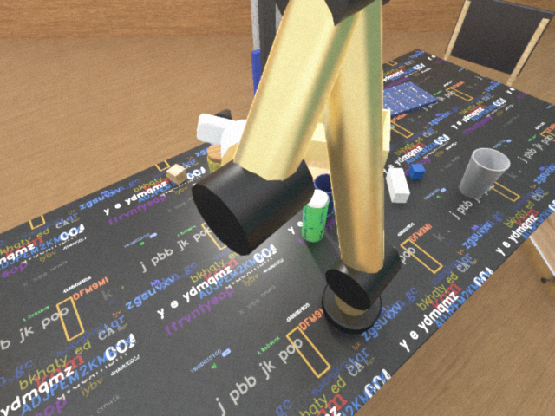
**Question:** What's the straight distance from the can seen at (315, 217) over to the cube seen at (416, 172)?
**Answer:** 14.8 inches.

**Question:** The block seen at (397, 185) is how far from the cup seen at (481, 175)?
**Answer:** 7.7 inches.

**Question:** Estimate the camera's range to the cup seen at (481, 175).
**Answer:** 30.8 inches.

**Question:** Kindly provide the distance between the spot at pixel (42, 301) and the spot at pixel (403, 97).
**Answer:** 48.0 inches.

